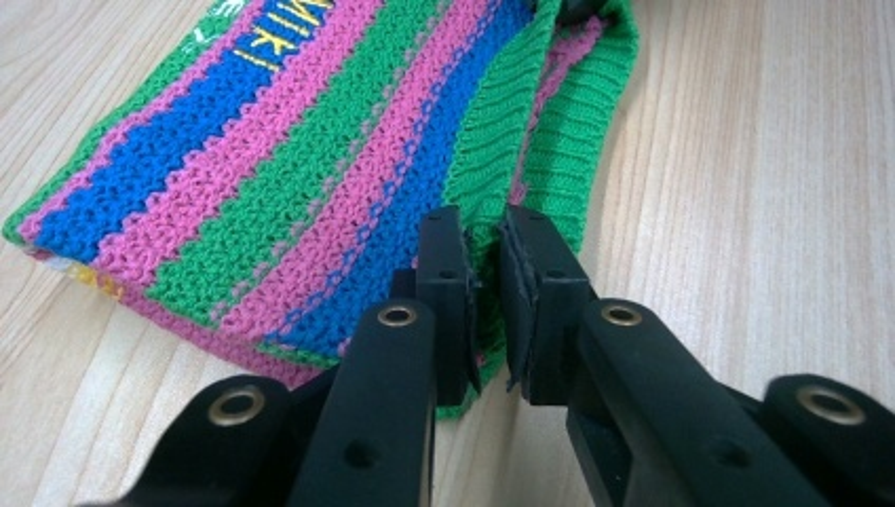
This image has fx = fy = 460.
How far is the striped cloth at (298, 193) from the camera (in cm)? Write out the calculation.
True size: about 13.2 cm
Edges: (39, 193), (587, 193)
Size in pixels = 587 - 39 = 548 px
Distance = focal length * true size / size in pixels = 460 * 13.2 / 548 = 11.1 cm
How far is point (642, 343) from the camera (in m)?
0.066
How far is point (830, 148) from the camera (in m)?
0.125
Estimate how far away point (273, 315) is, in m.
0.094
